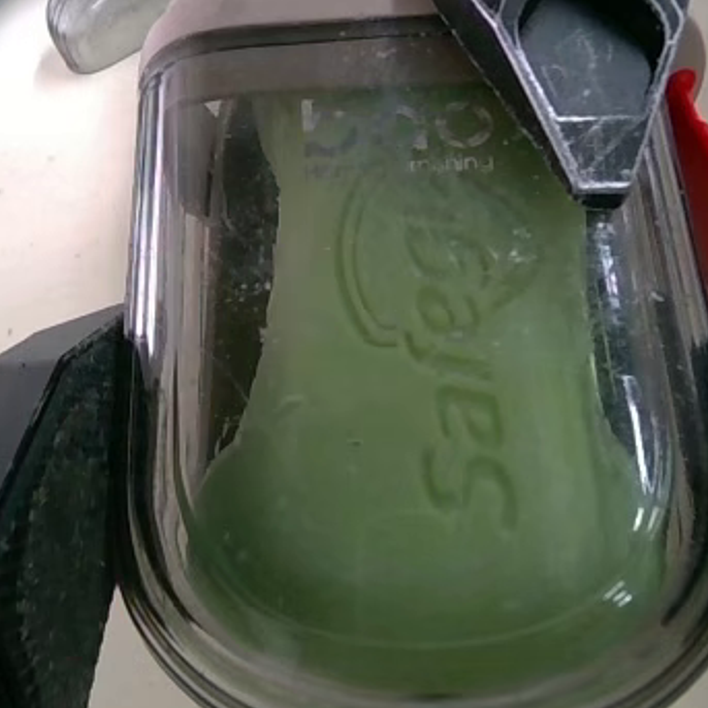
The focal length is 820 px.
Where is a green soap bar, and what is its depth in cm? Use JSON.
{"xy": [415, 523], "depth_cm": 7.5}
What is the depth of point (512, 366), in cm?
7.9
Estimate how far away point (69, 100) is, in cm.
31.9
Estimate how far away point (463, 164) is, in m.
0.086
